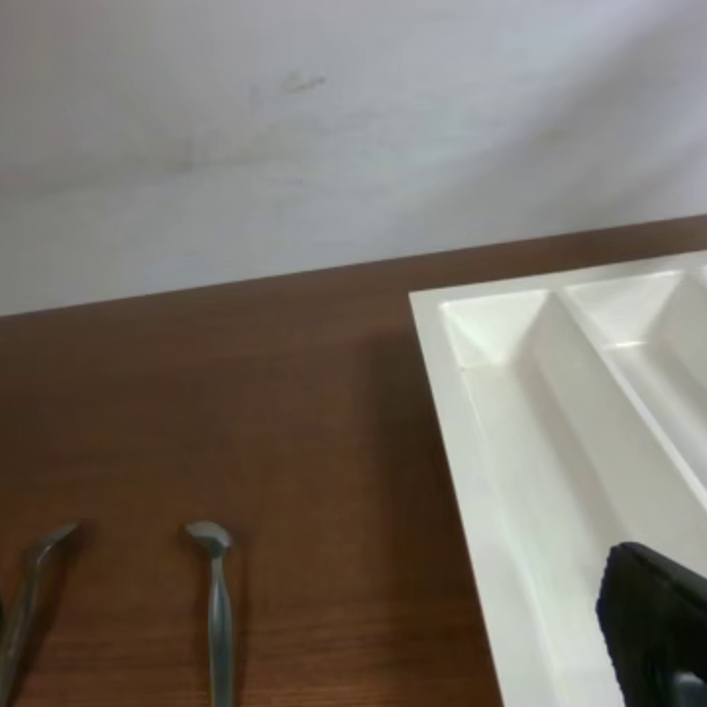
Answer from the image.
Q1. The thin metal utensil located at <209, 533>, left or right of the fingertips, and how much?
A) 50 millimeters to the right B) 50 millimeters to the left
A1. B

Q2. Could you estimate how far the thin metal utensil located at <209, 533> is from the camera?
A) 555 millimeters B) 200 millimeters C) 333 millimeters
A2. C

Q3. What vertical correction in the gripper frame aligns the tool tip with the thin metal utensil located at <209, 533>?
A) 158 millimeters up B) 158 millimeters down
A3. B

